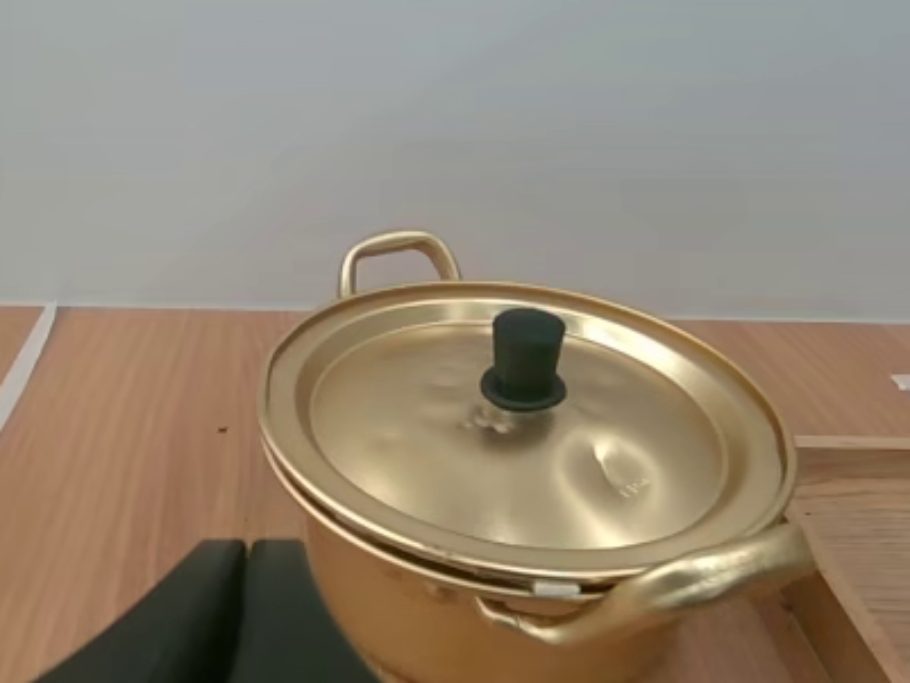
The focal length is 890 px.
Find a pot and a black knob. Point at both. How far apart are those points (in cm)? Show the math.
Pot: pixel (534, 475), depth ≈ 25.5 cm
Black knob: pixel (527, 336), depth ≈ 27.1 cm
Gap across the image ≈ 4.0 cm
Depth gap = 27.1 - 25.5 = 1.6 cm
Total distance = √(gap across the image² + depth gap²) = √(4.0² + 1.6²) = 4.3 cm
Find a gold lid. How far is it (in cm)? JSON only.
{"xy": [659, 461], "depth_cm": 26.5}
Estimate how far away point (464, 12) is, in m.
0.418
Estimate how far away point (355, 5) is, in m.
0.415
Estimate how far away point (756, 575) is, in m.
0.196
